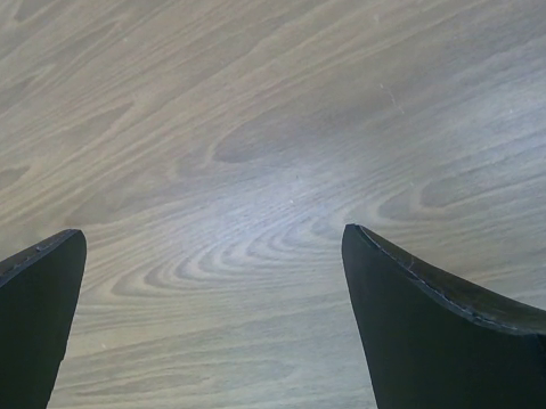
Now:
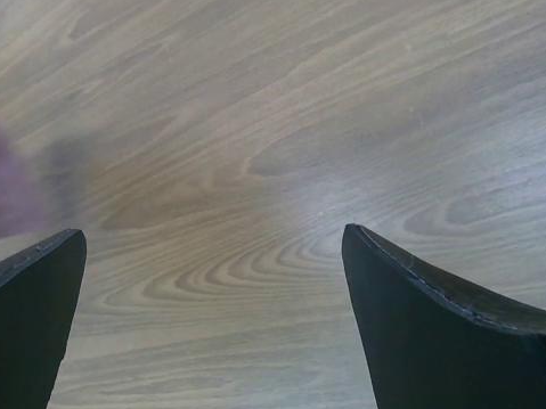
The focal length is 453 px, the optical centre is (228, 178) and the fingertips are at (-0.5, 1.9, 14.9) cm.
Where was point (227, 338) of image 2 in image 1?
[201, 335]
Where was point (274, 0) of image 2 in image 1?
out of view
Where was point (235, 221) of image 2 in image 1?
[203, 212]
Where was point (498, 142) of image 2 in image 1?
[474, 119]
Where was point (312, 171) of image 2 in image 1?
[280, 156]
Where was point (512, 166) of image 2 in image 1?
[488, 144]
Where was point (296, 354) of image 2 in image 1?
[273, 349]
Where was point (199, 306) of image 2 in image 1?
[170, 302]
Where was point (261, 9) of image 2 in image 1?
out of view
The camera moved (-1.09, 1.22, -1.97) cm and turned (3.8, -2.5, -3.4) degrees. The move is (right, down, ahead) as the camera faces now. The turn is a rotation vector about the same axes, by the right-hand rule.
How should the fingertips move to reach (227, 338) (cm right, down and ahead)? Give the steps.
Same point in image 1: (201, 335)
Lens distortion: small
With the camera's turn undone = (201, 335) rotated by (-3.8, 2.5, 3.4) degrees = (210, 368)
Shift in y = 368 - 338 = 30 px
Pixels from centre = 368 - 178 = 190 px
Depth = (focal length × move down - pixels from centre × move ahead) / shift = (453 × 1.22 - 190 × (-1.97)) / 30 = (552.66 - (-374.3)) / 30 = 926.96 / 30 = 30.9 cm
Right of the camera = (x - centre x) × depth / focal length = (227 - 228) × 30.9 / 453 = -0.1 cm
Down from the camera = (y - centre y) × depth / focal length = (338 - 178) × 30.9 / 453 = 10.9 cm
Offset = (right, down, depth) - fingertips = (-0.1, 10.9, 30.9) - (-0.5, 1.9, 14.9) = (0.4, 9.0, 16.0) cm
Would closing now pinch that exact spot? no
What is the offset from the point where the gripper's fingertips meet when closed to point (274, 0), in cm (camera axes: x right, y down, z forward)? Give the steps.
Same point in image 1: out of view, so can't triangulate
Estimated depth ≈ 33.8 cm
Right of the camera = (x - centre x) × depth / focal length = (274 - 228) × 33.8 / 453 = 3.4 cm
Down from the camera = (y - centre y) × depth / focal length = (0 - 178) × 33.8 / 453 = -13.3 cm
Offset = (right, down, depth) - fingertips = (3.4, -13.3, 33.8) - (-0.5, 1.9, 14.9) = (3.9, -15.2, 18.9) cm
Would closing now pinch that exact spot? no
